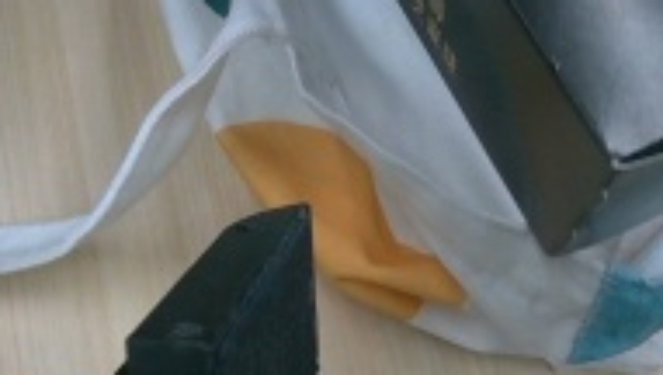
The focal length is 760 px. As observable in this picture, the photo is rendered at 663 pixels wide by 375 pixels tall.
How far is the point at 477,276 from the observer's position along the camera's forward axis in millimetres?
199

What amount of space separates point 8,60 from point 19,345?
0.332 feet

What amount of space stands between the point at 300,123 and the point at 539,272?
0.382 ft

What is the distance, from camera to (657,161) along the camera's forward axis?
12.7 centimetres

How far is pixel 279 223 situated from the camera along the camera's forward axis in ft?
0.31

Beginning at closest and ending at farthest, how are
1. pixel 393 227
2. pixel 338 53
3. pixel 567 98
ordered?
pixel 567 98, pixel 338 53, pixel 393 227

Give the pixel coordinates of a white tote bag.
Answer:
(314, 53)

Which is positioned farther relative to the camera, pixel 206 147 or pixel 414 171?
pixel 206 147

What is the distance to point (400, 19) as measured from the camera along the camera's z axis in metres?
0.20

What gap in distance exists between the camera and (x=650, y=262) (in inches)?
8.04

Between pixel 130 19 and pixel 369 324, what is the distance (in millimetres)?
145

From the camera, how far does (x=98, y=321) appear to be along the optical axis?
25.9 cm

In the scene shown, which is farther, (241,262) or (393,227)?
(393,227)

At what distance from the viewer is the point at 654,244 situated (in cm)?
20.9

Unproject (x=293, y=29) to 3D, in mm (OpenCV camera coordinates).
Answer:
(-10, -45, 222)

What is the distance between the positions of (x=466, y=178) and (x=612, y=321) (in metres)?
0.05

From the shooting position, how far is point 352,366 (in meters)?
0.26

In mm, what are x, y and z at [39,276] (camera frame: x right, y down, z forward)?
(-92, 29, 263)
